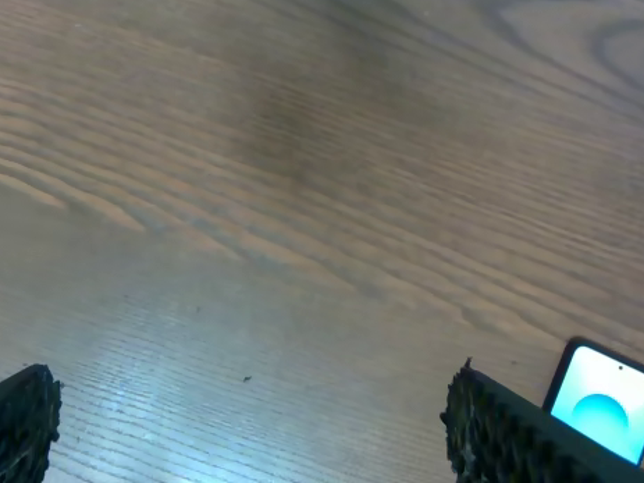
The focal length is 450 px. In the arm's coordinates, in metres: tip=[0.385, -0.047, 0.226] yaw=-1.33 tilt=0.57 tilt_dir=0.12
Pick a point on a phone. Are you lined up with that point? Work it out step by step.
Phone: pixel (607, 394)
Spot straight below the gripper: (231, 314)
Error right in the picture ≈ 0.272 m
Error up in the picture ≈ -0.057 m
Picture right, in the arm's axes = (cos(yaw), sin(yaw)) = (cos(-1.33), sin(-1.33)) = (0.238, -0.971)
Picture up, in the arm's axes = (-sin(yaw), cos(yaw)) = (0.971, 0.238)
Move = error right · picture right + error up · picture up = 0.272 · (0.238, -0.971) + (-0.057) · (0.971, 0.238) = (0.009, -0.278) m
Goal = tip + move = (0.385, -0.047) + (0.009, -0.278) = (0.394, -0.325) m
Length of the move = √(0.009² + (-0.278)²) = 0.278 m
Lined up (within 0.02 m)? 0.278 ≥ 0.02, so no
